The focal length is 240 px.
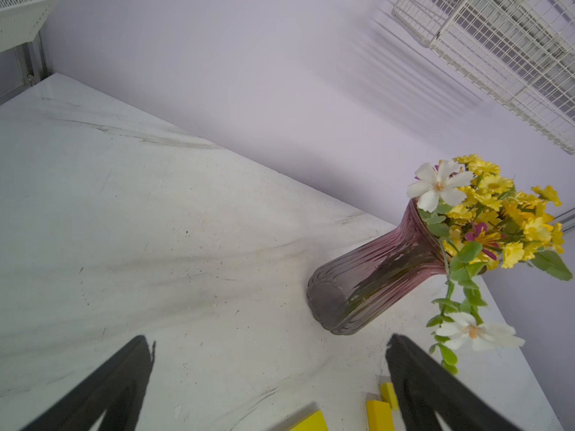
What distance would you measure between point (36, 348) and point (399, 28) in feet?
1.97

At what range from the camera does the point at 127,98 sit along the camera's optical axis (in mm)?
456

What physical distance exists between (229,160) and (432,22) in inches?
15.60

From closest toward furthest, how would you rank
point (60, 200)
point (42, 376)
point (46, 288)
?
point (42, 376) → point (46, 288) → point (60, 200)

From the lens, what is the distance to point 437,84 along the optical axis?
45.4cm

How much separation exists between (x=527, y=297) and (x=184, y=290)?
90.5 centimetres

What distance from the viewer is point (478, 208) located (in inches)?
9.30

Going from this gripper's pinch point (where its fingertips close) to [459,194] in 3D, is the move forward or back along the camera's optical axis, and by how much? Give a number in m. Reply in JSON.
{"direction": "forward", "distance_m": 0.104}

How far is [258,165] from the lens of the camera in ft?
1.78

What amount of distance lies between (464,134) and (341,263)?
15.46 inches

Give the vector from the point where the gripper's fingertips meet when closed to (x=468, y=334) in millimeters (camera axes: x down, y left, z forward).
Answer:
(31, -136, 88)

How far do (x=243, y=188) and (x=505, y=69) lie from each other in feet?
1.58

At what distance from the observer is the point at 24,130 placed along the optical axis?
0.32 meters

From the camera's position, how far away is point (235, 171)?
1.621ft

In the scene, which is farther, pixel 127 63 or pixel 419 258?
pixel 127 63

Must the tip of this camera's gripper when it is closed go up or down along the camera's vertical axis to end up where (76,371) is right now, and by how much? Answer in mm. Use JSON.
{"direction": "down", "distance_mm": 91}

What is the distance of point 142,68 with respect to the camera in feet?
1.39

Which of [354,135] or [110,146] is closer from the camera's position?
[110,146]

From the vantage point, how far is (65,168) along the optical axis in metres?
0.32

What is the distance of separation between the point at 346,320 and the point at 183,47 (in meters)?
0.50

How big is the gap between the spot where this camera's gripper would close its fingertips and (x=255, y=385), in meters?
0.25

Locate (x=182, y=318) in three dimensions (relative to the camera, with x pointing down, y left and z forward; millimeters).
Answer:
(119, 131, 294)

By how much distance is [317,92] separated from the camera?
460mm

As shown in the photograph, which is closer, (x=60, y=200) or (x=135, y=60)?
(x=60, y=200)

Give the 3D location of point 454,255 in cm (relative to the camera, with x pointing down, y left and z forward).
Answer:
(3.4, -15.0, 23.0)

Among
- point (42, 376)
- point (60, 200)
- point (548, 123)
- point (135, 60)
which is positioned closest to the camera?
point (42, 376)

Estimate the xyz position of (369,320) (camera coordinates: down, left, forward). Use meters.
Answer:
(0.143, -0.117, 0.362)
